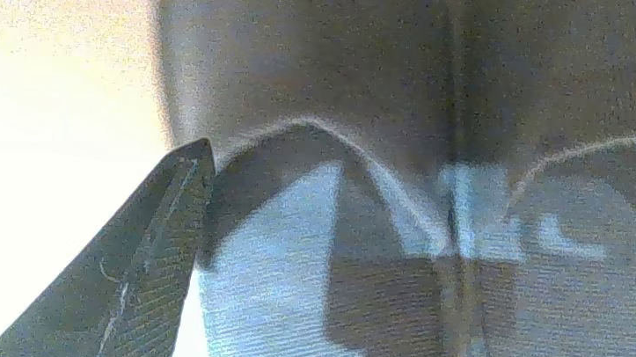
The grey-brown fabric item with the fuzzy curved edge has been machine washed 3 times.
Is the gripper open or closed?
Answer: Only one finger is clearly visible, so I can't tell whether it is open or closed.
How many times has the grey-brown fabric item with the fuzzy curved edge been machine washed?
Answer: 3 times
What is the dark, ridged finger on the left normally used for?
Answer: It is used to grip and hold objects.
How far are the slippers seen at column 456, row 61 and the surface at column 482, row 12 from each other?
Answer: 2.0 cm
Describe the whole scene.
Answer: Two grey-brown fabric items with curved, fuzzy edges sit side by side, and they look like a pair of slippers seen up close. Pale patches of light fall across their finely ribbed lower parts. A dark, pointed finger reaches in from the left against a very bright background.
